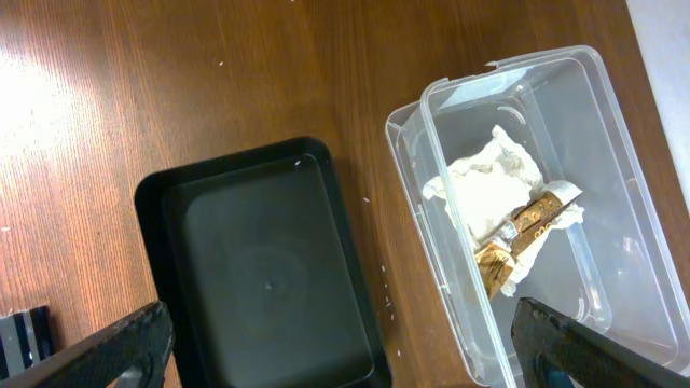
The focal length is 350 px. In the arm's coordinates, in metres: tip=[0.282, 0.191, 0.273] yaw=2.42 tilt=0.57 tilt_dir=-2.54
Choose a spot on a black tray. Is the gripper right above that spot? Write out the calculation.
Black tray: at (257, 271)
Going straight down, the gripper lands at: (304, 251)
Offset right in the image ≈ -0.049 m
Offset up in the image ≈ -0.020 m
Image right, in the arm's axes = (cos(yaw), sin(yaw)) = (cos(2.42), sin(2.42)) = (-0.751, 0.661)
Image up, in the arm's axes = (-sin(yaw), cos(yaw)) = (-0.661, -0.751)
Move = offset right × image right + offset up × image up = -0.049 × (-0.751, 0.661) + (-0.020) × (-0.661, -0.751) = (0.050, -0.017) m
New position = tip + move = (0.282, 0.191) + (0.050, -0.017) = (0.332, 0.174) m
Length of the move = √(0.050² + (-0.017)²) = 0.053 m
Lined up (within 0.02 m)? 0.053 ≥ 0.02, so no
